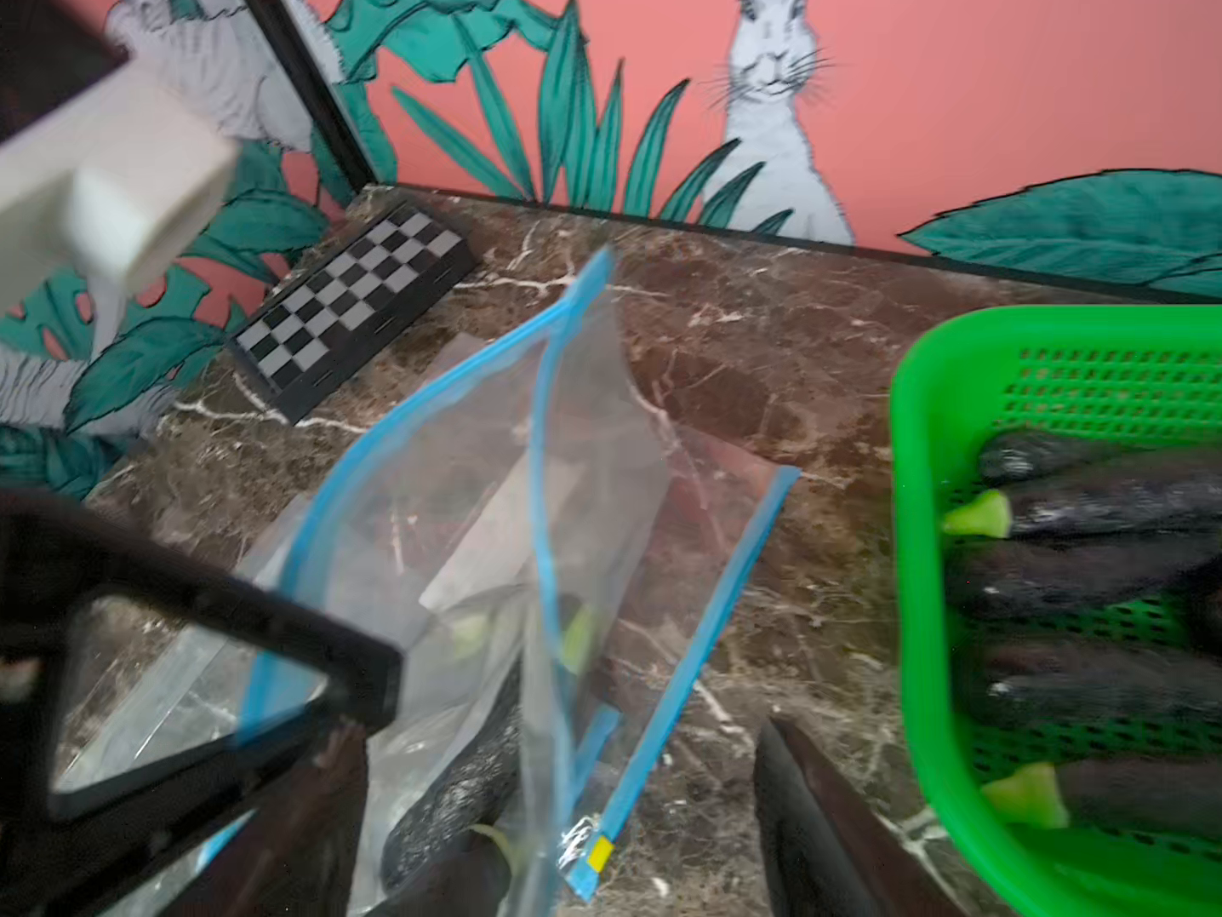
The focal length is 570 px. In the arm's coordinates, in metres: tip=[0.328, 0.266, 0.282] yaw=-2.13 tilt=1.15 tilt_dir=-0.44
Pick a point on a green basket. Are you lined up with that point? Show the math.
Green basket: pixel (1150, 375)
Spot straight below the gripper: (692, 857)
Offset right in the picture ~ 0.265 m
Offset up in the picture ~ 0.182 m
Picture right, in the arm's axes = (cos(yaw), sin(yaw)) = (cos(-2.13), sin(-2.13)) = (-0.531, -0.848)
Picture up, in the arm's axes = (-sin(yaw), cos(yaw)) = (0.848, -0.531)
Move = offset right * picture right + offset up * picture up = 0.265 * (-0.531, -0.848) + 0.182 * (0.848, -0.531) = (0.014, -0.321) m
New position = tip + move = (0.328, 0.266) + (0.014, -0.321) = (0.342, -0.055) m
Length of the move = sqrt(0.014**2 + (-0.321)**2) = 0.321 m
Lined up (within 0.02 m)? 0.321 >= 0.02, so no
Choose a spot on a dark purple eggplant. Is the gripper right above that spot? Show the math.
Dark purple eggplant: pixel (1025, 454)
Spot straight below the gripper: (692, 857)
Offset right in the picture ~ 0.210 m
Offset up in the picture ~ 0.167 m
Picture right, in the arm's axes = (cos(yaw), sin(yaw)) = (cos(-2.13), sin(-2.13)) = (-0.531, -0.848)
Picture up, in the arm's axes = (-sin(yaw), cos(yaw)) = (0.848, -0.531)
Move = offset right * picture right + offset up * picture up = 0.210 * (-0.531, -0.848) + 0.167 * (0.848, -0.531) = (0.030, -0.267) m
New position = tip + move = (0.328, 0.266) + (0.030, -0.267) = (0.358, -0.001) m
Length of the move = sqrt(0.030**2 + (-0.267)**2) = 0.269 m
Lined up (within 0.02 m)? 0.269 >= 0.02, so no
